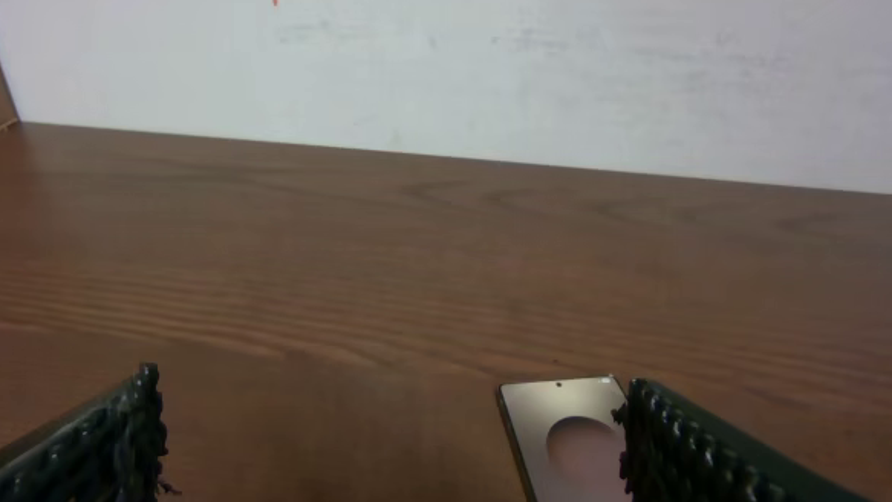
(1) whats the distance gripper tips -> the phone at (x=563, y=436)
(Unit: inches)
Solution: 8.7 inches, roughly.
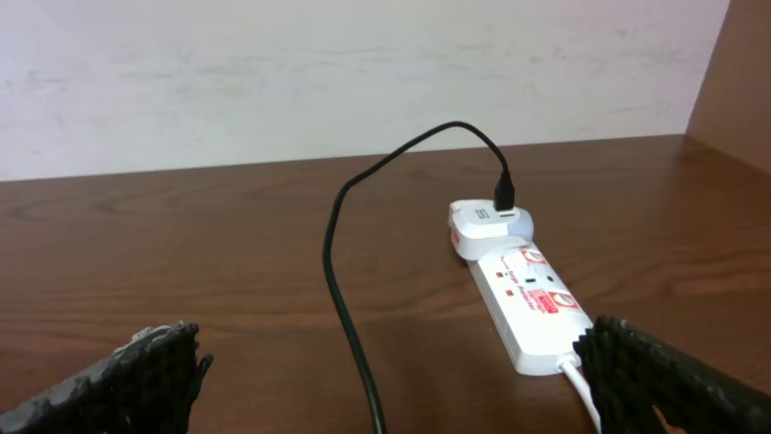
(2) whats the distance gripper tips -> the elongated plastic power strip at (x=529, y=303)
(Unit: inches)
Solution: 9.2 inches, roughly.
